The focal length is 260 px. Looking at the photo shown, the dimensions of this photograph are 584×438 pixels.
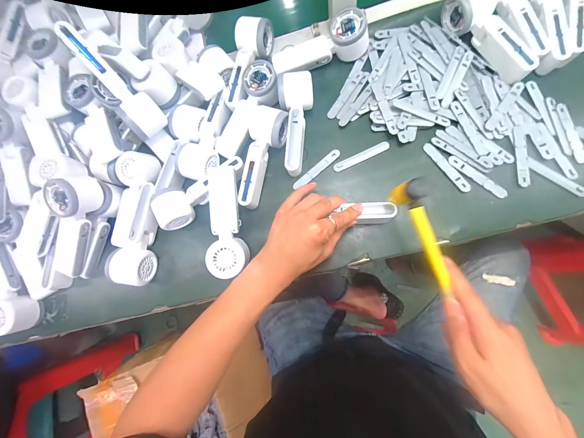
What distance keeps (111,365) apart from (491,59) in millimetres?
1303

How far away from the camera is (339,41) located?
418 millimetres

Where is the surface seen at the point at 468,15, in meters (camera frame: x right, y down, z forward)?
(0.266, -0.306, 0.396)

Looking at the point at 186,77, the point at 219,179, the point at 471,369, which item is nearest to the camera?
the point at 471,369

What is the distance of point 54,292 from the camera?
0.445 metres

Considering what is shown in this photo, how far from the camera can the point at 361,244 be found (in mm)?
405

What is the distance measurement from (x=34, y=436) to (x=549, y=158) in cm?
125.6

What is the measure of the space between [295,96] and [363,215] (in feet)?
0.724

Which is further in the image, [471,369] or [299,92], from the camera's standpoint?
[299,92]

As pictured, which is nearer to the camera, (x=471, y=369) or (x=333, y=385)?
(x=471, y=369)

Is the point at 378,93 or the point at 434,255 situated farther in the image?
the point at 378,93

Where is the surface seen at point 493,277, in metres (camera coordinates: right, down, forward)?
(0.412, 0.120, 0.538)

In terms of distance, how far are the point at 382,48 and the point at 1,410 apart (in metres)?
1.107

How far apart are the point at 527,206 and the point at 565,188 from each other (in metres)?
0.055

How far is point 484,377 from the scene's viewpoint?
25.4 cm

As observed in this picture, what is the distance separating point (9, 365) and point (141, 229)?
1.729ft

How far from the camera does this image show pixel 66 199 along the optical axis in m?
0.378

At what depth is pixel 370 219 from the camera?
0.377 meters

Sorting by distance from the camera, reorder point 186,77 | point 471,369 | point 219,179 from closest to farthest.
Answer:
point 471,369
point 219,179
point 186,77

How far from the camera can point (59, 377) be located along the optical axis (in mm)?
783

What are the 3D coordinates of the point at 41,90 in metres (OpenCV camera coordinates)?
(-0.423, -0.216, 0.443)

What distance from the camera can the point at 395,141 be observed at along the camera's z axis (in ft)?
1.377

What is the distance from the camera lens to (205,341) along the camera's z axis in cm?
29.9
